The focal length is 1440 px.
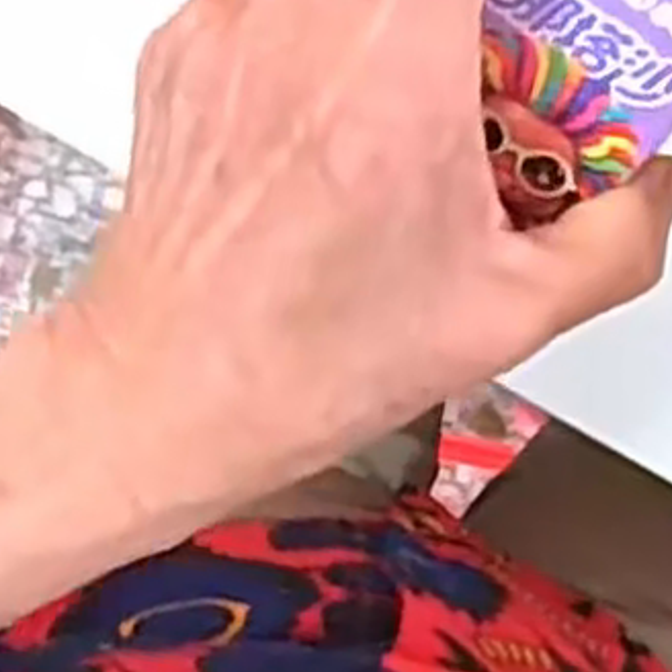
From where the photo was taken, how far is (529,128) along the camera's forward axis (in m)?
0.268

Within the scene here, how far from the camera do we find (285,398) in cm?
25.6

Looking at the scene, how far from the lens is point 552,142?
0.268m

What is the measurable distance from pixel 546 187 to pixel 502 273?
0.024m

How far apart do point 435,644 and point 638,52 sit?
20.6 cm

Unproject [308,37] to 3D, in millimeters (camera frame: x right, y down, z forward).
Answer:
(-4, -49, 244)

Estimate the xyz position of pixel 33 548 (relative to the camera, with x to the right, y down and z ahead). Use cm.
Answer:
(-5.4, 3.9, 26.7)

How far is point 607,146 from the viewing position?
0.265 meters

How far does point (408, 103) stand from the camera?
0.790ft

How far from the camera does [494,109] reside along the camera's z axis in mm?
269

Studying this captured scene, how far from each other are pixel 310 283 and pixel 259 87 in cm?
3.4

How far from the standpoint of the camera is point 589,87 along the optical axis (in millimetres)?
258

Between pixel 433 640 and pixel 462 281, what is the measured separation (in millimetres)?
173

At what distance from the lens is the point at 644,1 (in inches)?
9.63

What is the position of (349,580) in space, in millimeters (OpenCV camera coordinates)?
(4, 75, 439)

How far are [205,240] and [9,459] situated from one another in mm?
55

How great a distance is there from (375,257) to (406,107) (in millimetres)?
26

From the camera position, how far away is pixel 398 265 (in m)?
0.252
